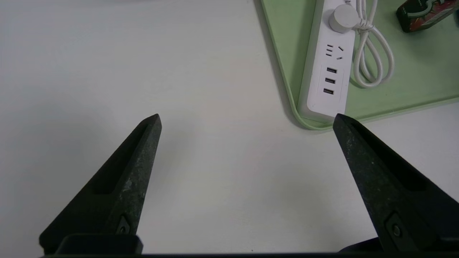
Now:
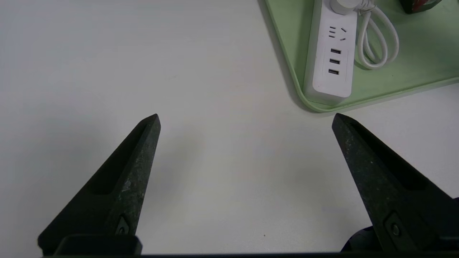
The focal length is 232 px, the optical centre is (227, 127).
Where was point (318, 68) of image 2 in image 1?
[314, 87]
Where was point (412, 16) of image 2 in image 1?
[410, 35]
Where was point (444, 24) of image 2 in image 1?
[440, 45]
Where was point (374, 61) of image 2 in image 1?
[370, 80]
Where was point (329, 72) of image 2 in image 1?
[324, 91]
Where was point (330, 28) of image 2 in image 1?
[327, 47]
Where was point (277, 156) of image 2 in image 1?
[268, 172]
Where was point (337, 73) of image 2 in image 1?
[332, 93]
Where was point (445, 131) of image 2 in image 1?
[435, 152]
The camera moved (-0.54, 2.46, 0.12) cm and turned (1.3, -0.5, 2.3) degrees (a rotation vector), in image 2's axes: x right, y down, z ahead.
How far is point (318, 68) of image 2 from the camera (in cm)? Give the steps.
In image 1: (314, 87)
Lens distortion: small
With the camera's turn undone = (314, 87) rotated by (-1.3, 0.5, -2.3) degrees = (314, 89)
Parallax in y = 89 − 68 = 21 px
Pixels from centre = 89 − 127 = -38 px
Depth = (focal length × move down − pixels from centre × move ahead) / parallax = (232 × 2.46 − (-38) × 0.12) / 21 = (570.72 − (-4.56)) / 21 = 575.28 / 21 = 27.4 cm
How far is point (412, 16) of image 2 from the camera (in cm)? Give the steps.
In image 1: (410, 35)
Lens distortion: small
With the camera's turn undone = (410, 35) rotated by (-1.3, 0.5, -2.3) degrees = (408, 33)
Parallax in y = 33 − 16 = 17 px
Pixels from centre = 33 − 127 = -94 px
Depth = (focal length × move down − pixels from centre × move ahead) / parallax = (232 × 2.46 − (-94) × 0.12) / 17 = (570.72 − (-11.28)) / 17 = 582 / 17 = 34.2 cm
